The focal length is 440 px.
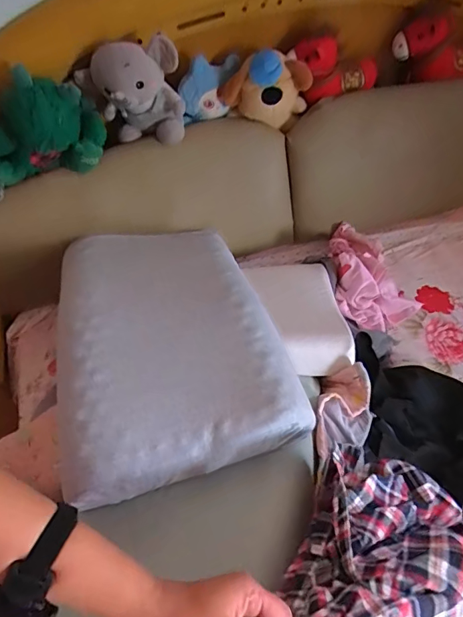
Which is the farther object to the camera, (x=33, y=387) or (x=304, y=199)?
(x=304, y=199)

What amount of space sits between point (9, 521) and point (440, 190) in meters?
1.277

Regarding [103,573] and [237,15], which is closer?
[103,573]

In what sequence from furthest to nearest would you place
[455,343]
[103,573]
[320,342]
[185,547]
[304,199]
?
[304,199]
[455,343]
[320,342]
[185,547]
[103,573]

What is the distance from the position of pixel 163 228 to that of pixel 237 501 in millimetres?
673

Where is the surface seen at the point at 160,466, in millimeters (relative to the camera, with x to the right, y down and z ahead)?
(-98, 217, 606)

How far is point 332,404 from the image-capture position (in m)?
0.753

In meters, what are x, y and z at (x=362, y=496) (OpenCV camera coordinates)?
(0.170, 0.242, 0.572)

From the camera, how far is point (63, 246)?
0.989 m

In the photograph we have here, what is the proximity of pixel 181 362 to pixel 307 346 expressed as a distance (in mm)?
261

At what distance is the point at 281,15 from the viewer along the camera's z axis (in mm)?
923

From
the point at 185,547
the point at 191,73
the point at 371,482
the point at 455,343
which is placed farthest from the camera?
the point at 455,343

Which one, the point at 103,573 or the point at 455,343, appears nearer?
the point at 103,573

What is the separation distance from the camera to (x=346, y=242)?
3.694ft

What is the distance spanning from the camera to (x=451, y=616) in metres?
0.494

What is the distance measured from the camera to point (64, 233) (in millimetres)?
1041

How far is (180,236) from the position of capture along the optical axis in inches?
39.55

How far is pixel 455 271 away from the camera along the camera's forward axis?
3.686 ft

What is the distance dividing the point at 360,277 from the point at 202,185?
0.417 metres

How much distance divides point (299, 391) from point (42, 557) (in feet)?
1.283

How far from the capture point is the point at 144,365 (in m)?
0.678

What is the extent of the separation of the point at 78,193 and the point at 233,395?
23.32 inches

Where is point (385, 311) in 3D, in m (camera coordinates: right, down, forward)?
(0.355, 0.007, 1.023)
